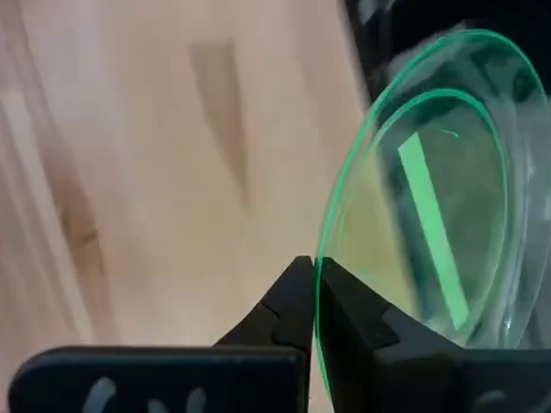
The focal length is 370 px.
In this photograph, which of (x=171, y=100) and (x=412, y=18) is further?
(x=412, y=18)

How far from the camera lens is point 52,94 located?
192 millimetres

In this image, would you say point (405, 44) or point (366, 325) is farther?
point (405, 44)

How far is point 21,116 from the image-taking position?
18.5 centimetres

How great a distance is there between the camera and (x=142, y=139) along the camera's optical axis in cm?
21.0

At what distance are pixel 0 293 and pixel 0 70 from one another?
0.108m

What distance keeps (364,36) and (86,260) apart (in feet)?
0.821

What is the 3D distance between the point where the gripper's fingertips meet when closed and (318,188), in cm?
15.6

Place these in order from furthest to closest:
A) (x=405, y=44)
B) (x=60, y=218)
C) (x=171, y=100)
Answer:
1. (x=405, y=44)
2. (x=171, y=100)
3. (x=60, y=218)

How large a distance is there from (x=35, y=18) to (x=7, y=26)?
0.043 ft

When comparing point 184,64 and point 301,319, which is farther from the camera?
point 184,64

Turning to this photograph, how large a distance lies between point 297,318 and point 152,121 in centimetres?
17.7

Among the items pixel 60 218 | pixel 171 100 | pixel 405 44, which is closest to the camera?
pixel 60 218

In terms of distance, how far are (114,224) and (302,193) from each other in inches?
4.70

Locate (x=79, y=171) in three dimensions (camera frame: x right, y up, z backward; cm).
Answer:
(-10.2, 1.8, -19.5)

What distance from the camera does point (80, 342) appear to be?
191 millimetres

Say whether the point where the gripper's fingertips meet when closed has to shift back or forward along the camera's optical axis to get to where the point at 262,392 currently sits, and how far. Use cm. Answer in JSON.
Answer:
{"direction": "back", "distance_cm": 7.4}

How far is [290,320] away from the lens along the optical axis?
0.066 metres

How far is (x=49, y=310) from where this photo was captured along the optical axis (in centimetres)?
18.6

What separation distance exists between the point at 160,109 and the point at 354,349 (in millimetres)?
188

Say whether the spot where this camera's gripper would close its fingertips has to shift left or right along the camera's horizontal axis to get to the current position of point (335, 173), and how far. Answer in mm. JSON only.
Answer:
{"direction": "right", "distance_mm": 31}

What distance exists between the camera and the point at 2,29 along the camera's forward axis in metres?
0.184

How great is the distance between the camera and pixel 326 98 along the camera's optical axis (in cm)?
26.8

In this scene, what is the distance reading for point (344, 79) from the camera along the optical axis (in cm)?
27.7

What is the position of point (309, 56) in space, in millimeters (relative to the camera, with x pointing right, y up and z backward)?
(24, 106, -263)

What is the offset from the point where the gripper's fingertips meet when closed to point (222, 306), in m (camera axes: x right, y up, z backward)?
(-0.045, -0.041, -0.115)

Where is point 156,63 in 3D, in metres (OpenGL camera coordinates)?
(-0.068, 0.083, -0.216)
